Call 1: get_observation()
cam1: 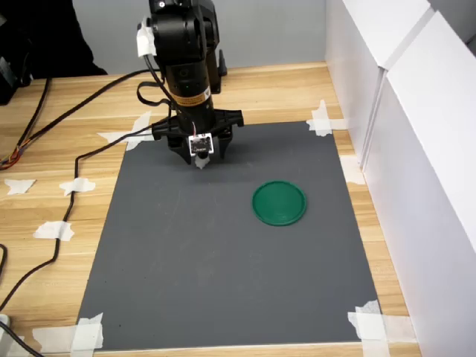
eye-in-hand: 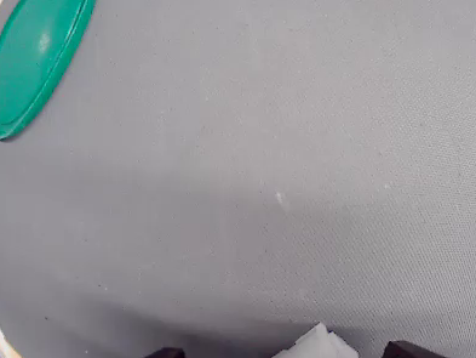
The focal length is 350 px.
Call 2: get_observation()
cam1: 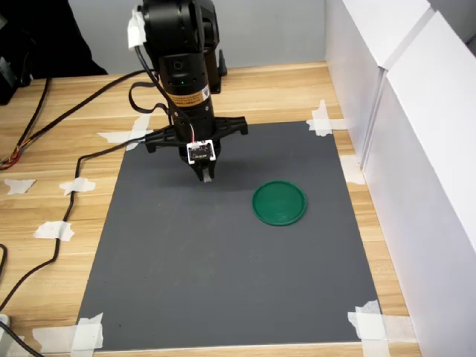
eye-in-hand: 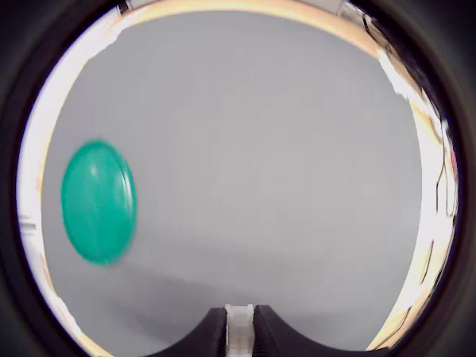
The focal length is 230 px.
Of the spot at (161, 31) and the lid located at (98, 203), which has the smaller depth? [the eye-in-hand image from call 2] lid located at (98, 203)
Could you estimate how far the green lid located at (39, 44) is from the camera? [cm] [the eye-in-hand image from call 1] 8.9
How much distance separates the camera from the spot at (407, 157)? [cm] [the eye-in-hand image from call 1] 8.2
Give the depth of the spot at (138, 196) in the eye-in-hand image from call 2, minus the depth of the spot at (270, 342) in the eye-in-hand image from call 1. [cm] 3.6
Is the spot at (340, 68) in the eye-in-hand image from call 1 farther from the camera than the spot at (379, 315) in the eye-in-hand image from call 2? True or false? false
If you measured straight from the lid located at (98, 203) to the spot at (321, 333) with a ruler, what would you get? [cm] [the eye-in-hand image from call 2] 18.9
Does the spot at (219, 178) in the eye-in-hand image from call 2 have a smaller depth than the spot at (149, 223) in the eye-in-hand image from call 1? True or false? false
